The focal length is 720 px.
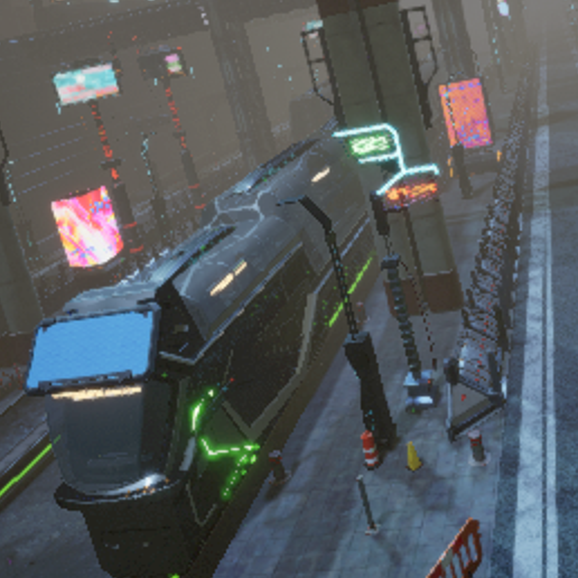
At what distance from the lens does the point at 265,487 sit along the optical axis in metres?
16.5

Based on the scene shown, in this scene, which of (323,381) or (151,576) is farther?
(323,381)

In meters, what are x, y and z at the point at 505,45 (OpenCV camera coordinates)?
(21.45, -24.06, 66.05)

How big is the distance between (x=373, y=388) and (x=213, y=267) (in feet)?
22.7

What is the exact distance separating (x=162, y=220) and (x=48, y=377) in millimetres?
22571

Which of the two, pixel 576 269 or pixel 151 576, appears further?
pixel 576 269

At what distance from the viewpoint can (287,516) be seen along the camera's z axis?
15.4m

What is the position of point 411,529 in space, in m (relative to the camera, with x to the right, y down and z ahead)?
(2.31, 4.09, 13.86)

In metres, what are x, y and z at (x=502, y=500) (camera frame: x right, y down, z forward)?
(3.96, 3.69, 13.66)

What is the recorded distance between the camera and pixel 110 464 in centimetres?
1486

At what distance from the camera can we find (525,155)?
34.4 m

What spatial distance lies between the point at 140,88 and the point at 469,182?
3508 cm

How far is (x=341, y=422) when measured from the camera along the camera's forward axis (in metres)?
17.8

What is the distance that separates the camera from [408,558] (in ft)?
43.5

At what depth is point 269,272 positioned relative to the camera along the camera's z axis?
18.3 meters

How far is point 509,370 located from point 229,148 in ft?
165

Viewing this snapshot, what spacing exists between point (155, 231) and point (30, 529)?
815 inches

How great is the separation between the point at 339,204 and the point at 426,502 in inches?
561

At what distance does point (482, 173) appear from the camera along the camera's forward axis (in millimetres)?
34381

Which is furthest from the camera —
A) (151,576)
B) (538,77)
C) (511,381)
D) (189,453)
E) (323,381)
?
(538,77)

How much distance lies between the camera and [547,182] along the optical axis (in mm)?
30167

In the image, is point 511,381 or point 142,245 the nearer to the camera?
point 511,381

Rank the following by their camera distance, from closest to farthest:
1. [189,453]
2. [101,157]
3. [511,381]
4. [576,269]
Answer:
[189,453] < [511,381] < [576,269] < [101,157]
